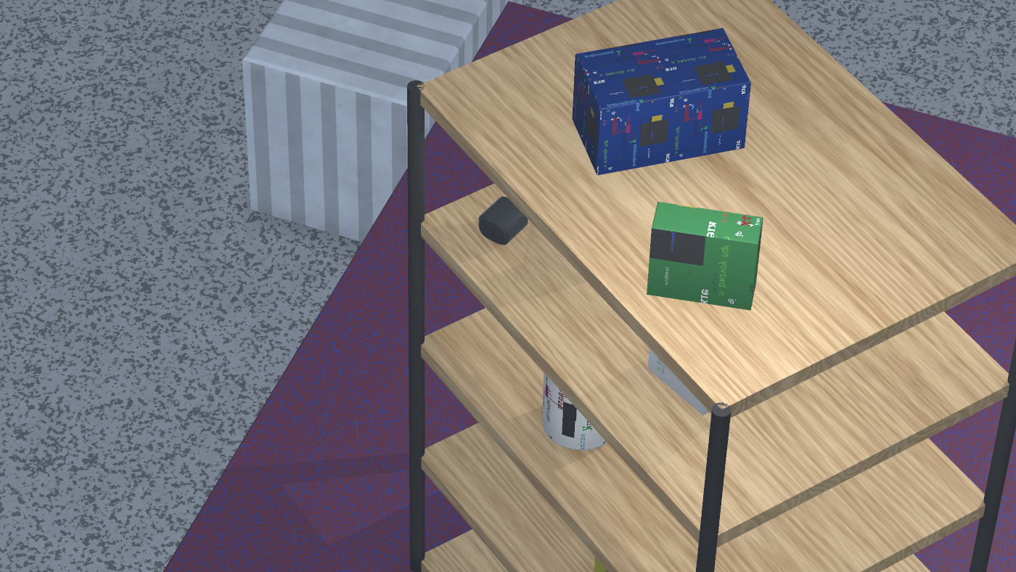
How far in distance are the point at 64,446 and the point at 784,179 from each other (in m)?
1.762

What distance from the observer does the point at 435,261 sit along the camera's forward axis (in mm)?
3256

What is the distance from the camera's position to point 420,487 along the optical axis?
9.430 ft

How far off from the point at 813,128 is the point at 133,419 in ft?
5.684

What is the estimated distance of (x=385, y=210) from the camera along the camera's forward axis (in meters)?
3.309

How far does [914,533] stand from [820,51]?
1.354 feet

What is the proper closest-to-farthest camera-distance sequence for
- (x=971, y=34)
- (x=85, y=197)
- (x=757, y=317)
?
(x=757, y=317) → (x=85, y=197) → (x=971, y=34)

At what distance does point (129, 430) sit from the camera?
4021 mm

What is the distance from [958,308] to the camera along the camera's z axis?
3.222 metres

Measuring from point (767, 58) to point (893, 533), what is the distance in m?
0.413

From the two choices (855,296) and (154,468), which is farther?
(154,468)

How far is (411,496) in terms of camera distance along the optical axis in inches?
113.58

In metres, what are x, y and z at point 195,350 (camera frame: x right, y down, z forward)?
(-0.417, 0.086, 4.123)

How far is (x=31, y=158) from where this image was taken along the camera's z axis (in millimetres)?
4376

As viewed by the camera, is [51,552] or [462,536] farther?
[51,552]

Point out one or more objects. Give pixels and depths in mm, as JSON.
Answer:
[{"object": "plug", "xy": [501, 221], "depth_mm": 2593}]

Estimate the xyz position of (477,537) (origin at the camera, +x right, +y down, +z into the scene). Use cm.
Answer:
(-3.0, 24.2, 297.5)

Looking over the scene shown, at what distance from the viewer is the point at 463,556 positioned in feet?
9.704
